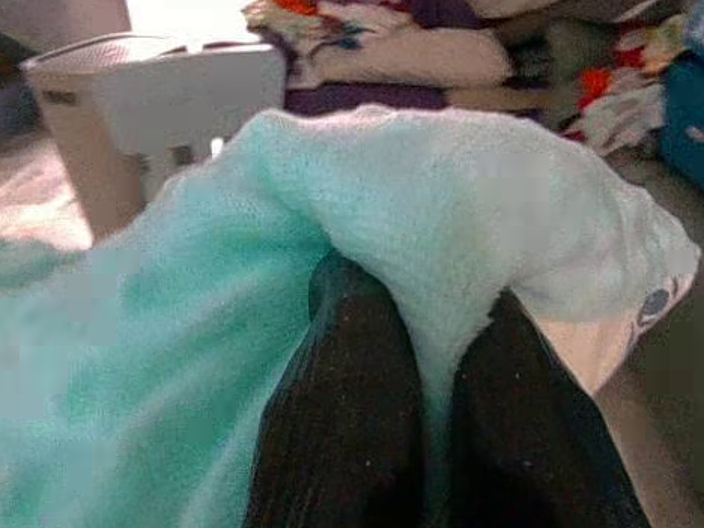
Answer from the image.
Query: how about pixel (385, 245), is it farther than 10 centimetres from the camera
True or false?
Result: false
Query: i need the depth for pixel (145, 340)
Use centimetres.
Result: about 10.9 centimetres
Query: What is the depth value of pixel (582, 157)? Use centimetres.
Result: about 10.8 centimetres
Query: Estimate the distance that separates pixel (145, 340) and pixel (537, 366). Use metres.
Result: about 0.071 metres
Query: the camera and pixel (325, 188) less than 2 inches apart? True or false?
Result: false
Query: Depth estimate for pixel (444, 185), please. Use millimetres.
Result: about 78 millimetres
